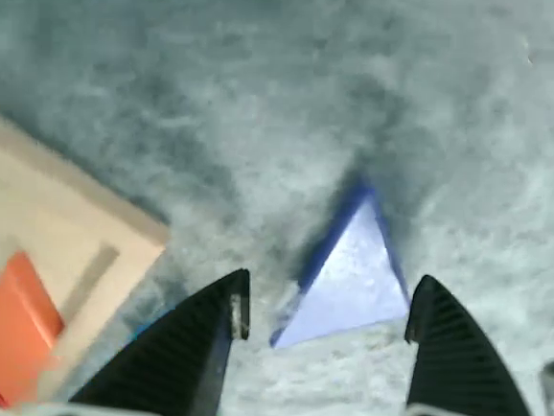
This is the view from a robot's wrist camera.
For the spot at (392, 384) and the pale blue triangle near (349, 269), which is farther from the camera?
spot at (392, 384)
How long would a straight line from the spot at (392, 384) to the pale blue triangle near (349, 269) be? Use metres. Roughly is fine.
0.06
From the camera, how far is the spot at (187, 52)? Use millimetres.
106
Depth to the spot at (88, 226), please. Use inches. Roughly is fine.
5
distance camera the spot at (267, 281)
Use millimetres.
141
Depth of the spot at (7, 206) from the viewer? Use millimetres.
130
